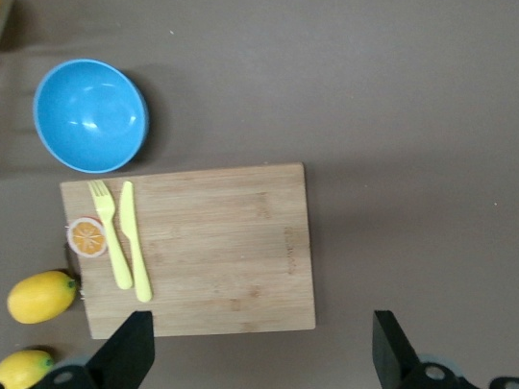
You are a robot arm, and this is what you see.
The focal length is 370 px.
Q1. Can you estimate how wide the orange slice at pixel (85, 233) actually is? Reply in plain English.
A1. The width across the orange slice at pixel (85, 233) works out to 5.4 cm.

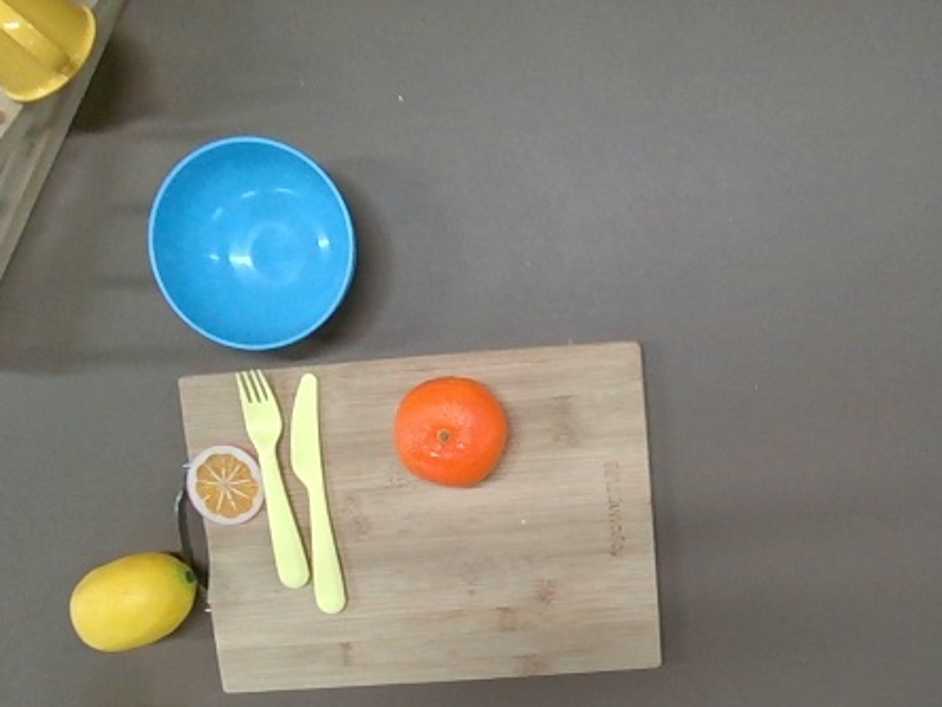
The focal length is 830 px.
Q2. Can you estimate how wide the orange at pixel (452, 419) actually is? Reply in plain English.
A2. The width across the orange at pixel (452, 419) works out to 7.3 cm.

